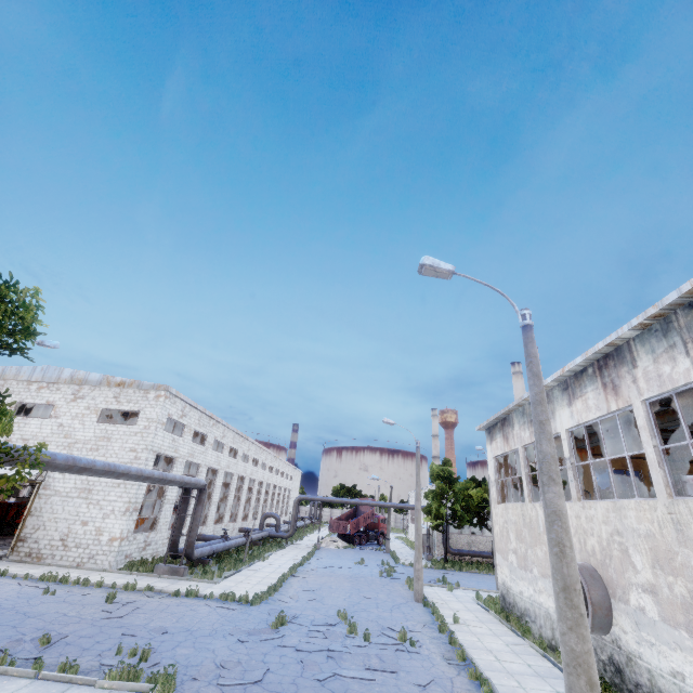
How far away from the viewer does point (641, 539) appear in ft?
32.0

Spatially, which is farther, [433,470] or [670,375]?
[433,470]

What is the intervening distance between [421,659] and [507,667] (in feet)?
9.66

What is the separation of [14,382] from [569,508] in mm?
35535

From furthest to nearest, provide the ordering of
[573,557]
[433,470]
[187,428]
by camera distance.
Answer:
1. [433,470]
2. [187,428]
3. [573,557]

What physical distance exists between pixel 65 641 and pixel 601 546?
17.4m

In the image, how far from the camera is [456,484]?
117 ft

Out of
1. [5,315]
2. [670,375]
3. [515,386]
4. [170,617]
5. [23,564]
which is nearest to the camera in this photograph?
[5,315]

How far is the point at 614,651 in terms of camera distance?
34.5 feet

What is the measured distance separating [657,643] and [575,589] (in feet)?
22.1

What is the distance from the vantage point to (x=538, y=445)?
6.74 metres

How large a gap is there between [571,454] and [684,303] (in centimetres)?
699

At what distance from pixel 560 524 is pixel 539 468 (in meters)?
0.97

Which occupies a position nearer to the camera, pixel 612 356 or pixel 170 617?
pixel 612 356

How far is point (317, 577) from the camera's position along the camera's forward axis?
23625 millimetres

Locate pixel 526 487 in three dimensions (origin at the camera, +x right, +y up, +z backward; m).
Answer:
(8.69, -6.81, -16.70)

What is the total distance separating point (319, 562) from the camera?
98.0ft

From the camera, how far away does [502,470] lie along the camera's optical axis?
20.0 metres

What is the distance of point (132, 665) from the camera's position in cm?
972

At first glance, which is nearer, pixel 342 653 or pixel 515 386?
pixel 342 653

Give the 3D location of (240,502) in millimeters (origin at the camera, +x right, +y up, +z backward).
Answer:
(-12806, -18980, -42031)

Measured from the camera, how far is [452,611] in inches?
720

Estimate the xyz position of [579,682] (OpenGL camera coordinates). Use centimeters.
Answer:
(349, -503, -518)
